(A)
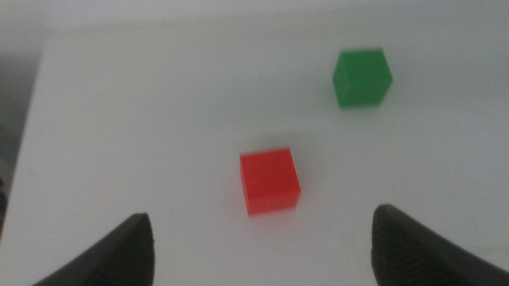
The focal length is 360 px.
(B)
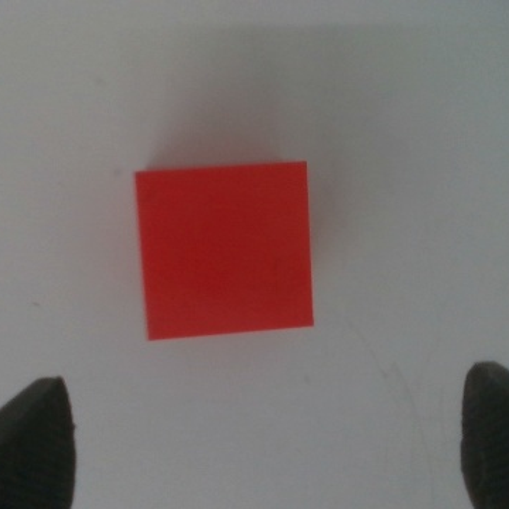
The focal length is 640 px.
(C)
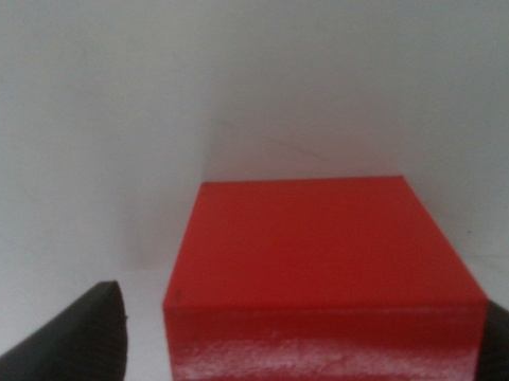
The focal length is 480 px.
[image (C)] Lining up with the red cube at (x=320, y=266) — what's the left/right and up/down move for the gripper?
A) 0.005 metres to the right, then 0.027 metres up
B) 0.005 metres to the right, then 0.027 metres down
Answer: A
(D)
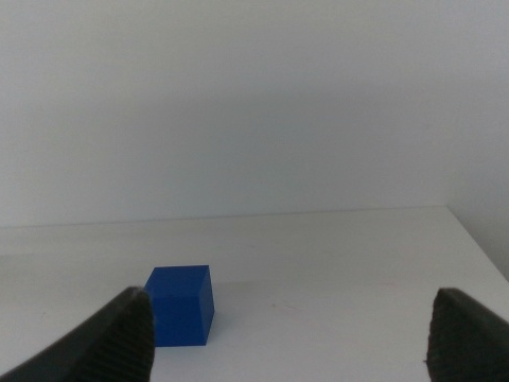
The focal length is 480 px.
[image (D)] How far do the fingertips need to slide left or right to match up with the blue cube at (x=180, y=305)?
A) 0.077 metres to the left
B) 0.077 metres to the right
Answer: A
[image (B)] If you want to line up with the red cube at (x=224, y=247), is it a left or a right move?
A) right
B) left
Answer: B
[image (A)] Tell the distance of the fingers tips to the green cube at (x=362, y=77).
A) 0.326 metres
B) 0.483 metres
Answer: A
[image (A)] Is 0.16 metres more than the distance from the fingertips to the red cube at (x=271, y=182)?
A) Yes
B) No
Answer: B
